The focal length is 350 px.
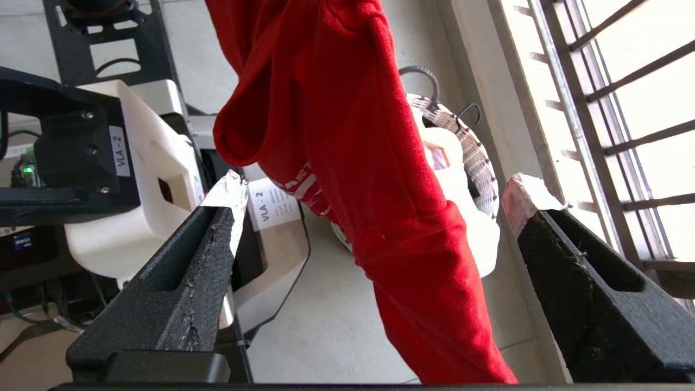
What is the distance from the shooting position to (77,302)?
1.494 feet

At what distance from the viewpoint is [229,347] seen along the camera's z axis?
468 mm

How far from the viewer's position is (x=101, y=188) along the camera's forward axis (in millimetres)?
254

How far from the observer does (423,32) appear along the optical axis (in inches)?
43.66

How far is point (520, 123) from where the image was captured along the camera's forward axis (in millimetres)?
868

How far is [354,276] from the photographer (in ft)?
3.22

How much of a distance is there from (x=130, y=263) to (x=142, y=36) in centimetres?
38.3

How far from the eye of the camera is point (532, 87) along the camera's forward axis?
0.82 m

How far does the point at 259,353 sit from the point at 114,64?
0.72 m

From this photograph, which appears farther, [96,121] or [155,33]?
[155,33]

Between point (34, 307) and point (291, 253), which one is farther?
point (291, 253)

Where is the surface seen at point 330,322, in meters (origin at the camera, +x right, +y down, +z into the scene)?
(-0.046, 0.346, 0.949)

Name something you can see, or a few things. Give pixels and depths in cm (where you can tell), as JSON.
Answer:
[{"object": "garment", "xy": [336, 109]}, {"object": "laundry basket", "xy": [478, 163], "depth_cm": 72.3}]

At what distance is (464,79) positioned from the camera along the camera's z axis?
3.464ft

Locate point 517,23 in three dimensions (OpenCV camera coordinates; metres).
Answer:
(0.412, -0.414, 0.845)

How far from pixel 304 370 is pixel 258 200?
0.49 metres

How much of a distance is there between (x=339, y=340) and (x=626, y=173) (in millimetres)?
781
